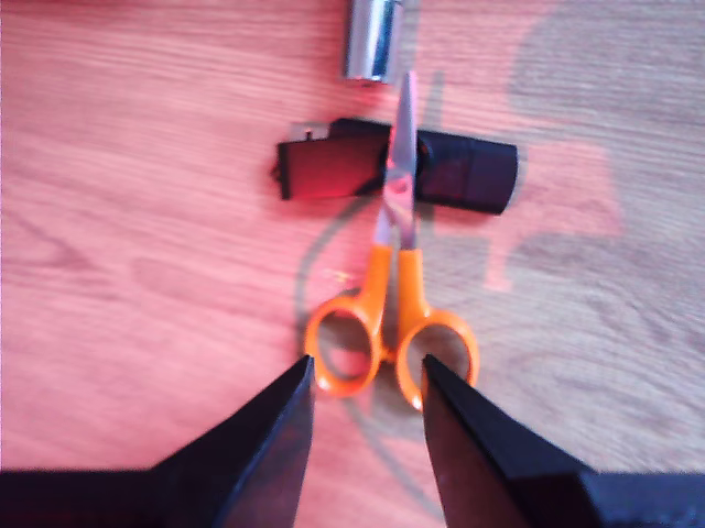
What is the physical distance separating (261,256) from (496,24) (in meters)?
0.10

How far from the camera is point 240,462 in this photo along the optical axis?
8.1 cm

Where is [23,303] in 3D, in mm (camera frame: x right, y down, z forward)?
(-132, 15, 198)

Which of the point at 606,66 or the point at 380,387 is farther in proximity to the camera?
the point at 380,387

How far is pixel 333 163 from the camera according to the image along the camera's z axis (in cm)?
15.1

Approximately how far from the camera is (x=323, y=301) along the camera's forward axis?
0.17 metres

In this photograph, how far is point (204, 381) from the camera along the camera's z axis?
0.18m

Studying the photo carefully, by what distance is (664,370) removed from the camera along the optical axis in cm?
14.5

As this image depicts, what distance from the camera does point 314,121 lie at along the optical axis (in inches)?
6.38

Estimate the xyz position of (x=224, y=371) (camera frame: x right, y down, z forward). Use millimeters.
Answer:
(-48, 39, 180)

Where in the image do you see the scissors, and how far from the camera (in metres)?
(391,331), 0.162 metres

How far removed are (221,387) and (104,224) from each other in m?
0.07

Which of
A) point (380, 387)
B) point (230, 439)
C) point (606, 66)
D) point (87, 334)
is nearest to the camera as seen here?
point (230, 439)

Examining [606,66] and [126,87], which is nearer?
[606,66]

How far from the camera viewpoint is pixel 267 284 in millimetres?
172

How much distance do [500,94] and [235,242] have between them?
0.10 metres

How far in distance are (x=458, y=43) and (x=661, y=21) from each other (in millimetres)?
54

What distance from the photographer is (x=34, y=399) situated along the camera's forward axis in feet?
0.66
